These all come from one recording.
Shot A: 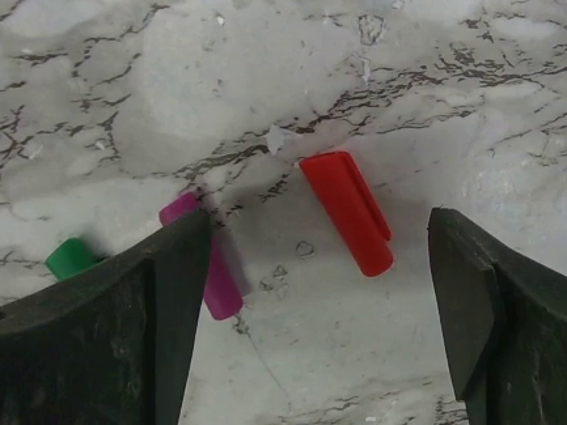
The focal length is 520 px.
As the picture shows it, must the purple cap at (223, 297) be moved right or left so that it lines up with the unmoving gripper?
right
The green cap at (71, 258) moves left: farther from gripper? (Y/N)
Y
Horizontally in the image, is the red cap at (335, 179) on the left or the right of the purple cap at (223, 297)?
right
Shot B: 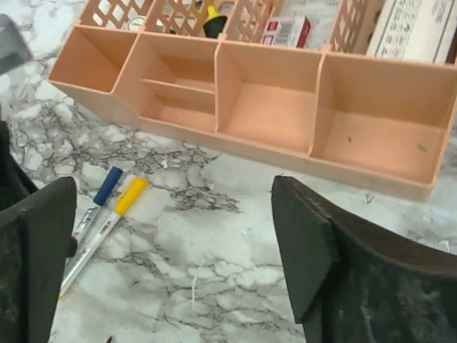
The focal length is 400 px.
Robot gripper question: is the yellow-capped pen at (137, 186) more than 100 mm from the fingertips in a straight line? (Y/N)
Y
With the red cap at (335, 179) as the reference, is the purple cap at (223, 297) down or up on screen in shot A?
down
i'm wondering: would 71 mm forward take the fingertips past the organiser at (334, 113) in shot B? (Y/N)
N
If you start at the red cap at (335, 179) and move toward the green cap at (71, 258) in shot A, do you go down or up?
down
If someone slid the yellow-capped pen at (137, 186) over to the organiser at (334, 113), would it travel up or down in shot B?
up
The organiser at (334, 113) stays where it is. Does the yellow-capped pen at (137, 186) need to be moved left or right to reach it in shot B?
right
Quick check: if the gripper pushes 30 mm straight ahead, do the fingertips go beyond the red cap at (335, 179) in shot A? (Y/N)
Y
